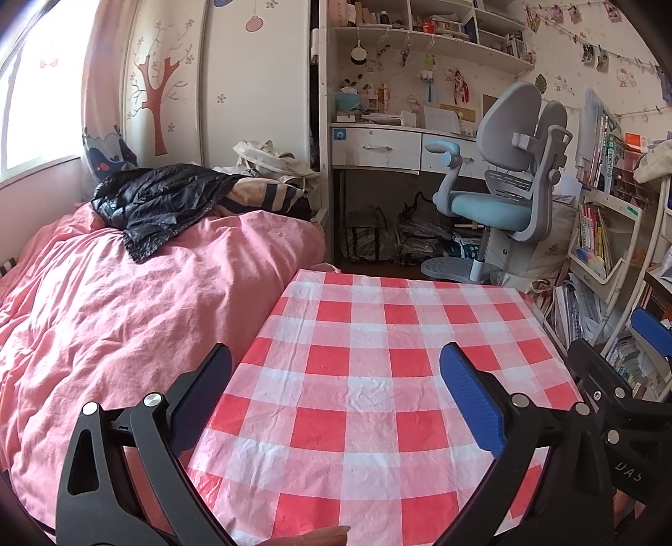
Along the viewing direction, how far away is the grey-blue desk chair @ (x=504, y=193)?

The grey-blue desk chair @ (x=504, y=193) lies at roughly 0.668 m from the camera.

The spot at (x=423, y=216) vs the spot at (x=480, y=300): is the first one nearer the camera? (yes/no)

no

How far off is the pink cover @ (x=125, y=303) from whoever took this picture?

The distance between the lens and the pink cover @ (x=125, y=303) is 0.328 m.

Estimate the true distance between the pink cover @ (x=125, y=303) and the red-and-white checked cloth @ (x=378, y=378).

The distance of the pink cover @ (x=125, y=303) from the red-and-white checked cloth @ (x=378, y=378) is about 0.415 m.

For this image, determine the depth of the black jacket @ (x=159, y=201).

Seen from the camera, the black jacket @ (x=159, y=201) lies at a depth of 0.640 m.

